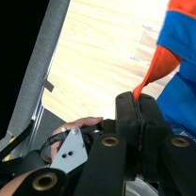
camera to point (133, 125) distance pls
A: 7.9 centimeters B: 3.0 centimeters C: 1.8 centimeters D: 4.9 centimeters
A
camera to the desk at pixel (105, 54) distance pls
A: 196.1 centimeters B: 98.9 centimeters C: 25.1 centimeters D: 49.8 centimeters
D
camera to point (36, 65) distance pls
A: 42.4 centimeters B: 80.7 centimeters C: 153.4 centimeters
C
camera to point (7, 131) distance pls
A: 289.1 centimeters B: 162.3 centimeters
B
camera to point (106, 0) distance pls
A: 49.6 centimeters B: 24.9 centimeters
A
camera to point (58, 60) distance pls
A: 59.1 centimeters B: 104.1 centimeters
A
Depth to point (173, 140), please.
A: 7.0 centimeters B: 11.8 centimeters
A
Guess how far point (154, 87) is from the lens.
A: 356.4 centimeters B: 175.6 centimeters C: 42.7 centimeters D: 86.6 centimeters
C
